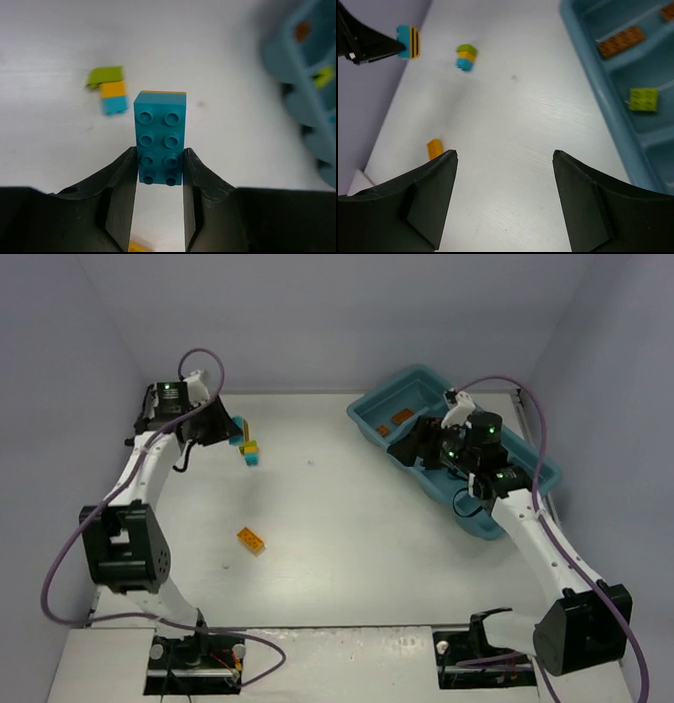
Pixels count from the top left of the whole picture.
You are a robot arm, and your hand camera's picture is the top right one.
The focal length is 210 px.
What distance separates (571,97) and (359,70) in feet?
2.185

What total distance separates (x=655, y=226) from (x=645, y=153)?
0.249m

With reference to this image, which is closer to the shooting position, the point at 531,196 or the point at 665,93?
the point at 665,93

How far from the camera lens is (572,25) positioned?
1.016 ft

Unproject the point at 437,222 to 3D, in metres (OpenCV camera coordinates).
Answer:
(-0.035, 0.052, 0.109)

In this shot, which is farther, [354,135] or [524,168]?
[354,135]

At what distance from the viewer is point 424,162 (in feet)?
1.831

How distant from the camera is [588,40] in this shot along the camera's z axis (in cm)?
30.3

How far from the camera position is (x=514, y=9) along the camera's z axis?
0.514 meters

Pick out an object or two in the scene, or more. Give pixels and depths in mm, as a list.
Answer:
- brown-orange lego (621, 41): 340 mm
- single yellow-orange lego (434, 148): 518 mm

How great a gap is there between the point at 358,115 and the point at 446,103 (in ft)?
1.175

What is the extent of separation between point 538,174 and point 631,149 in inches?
7.08

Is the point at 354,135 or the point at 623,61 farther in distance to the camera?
the point at 354,135

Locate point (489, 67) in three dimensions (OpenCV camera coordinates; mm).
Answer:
(-35, -142, 512)

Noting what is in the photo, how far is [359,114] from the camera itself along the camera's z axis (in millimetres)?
696

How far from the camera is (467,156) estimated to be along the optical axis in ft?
1.582

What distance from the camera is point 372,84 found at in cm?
70.1

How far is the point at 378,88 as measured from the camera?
0.718m
